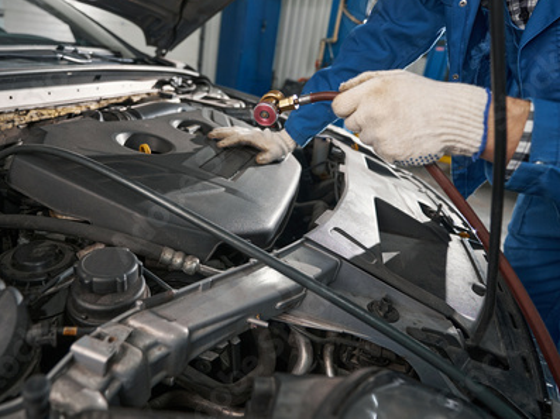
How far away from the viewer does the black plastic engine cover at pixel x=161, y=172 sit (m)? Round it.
I'd estimate 0.75 m.

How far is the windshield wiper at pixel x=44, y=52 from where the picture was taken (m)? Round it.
I'd say 1.12 m.

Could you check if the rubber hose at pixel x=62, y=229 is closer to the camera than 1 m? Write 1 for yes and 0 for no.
1

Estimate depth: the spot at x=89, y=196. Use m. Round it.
0.67 m.

